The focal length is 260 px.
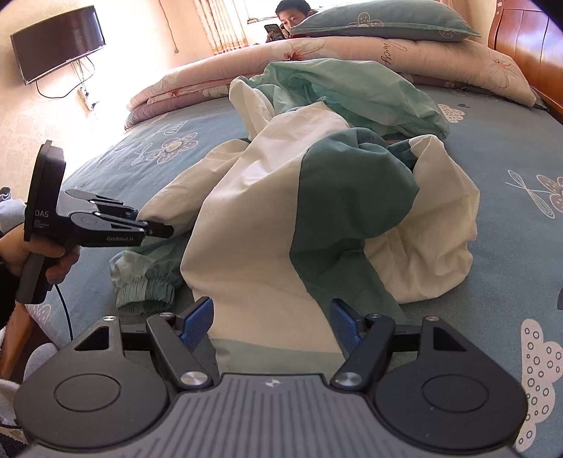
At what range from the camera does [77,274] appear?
39.5 centimetres

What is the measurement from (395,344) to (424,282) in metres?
0.156

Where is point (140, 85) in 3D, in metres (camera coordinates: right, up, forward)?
(-1.130, 1.340, 1.748)

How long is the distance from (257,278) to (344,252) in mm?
84

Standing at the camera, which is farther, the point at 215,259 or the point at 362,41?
the point at 362,41

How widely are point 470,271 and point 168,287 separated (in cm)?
34.2

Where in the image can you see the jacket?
(316, 197)

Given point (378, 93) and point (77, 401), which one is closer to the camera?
point (77, 401)

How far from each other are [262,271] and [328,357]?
0.080 meters

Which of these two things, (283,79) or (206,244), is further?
(283,79)

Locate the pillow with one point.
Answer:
(383, 25)

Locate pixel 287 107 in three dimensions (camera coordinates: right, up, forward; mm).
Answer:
(23, 198, 349)

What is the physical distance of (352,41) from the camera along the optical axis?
680mm

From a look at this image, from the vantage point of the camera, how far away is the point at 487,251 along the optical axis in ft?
0.764

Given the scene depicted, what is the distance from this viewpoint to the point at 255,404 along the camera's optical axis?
0.049 m

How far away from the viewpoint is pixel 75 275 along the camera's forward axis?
39.4cm

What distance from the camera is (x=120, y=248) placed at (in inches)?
15.85

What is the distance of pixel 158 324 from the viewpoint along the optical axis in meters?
0.083

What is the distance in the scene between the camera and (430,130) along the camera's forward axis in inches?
14.87
